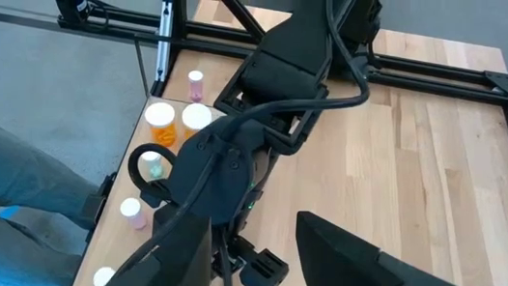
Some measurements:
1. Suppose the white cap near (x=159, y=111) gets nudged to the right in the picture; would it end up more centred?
Yes
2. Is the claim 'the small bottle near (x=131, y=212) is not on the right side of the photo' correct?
Yes
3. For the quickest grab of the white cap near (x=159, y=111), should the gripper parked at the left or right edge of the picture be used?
Left
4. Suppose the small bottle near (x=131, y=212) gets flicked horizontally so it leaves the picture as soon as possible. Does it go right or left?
Left
